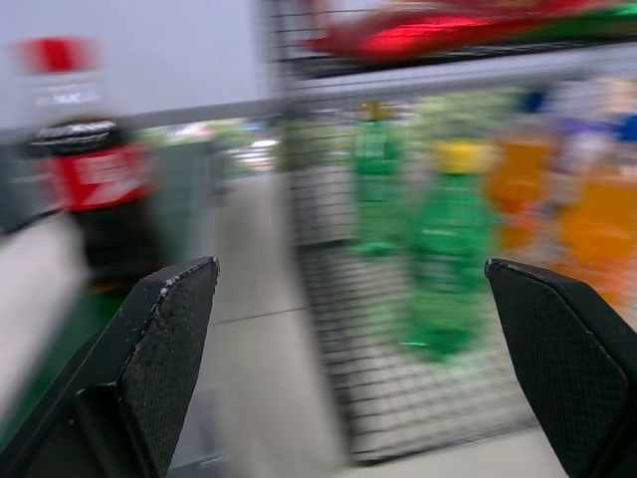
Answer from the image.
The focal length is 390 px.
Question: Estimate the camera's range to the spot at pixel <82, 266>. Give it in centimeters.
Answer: 26.7 cm

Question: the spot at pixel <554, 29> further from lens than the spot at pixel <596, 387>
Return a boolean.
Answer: true

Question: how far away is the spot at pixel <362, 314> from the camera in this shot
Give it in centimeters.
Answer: 34.3 cm

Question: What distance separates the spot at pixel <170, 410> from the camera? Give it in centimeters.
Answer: 7.0 cm

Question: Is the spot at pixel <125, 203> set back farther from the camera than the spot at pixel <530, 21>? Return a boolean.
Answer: true

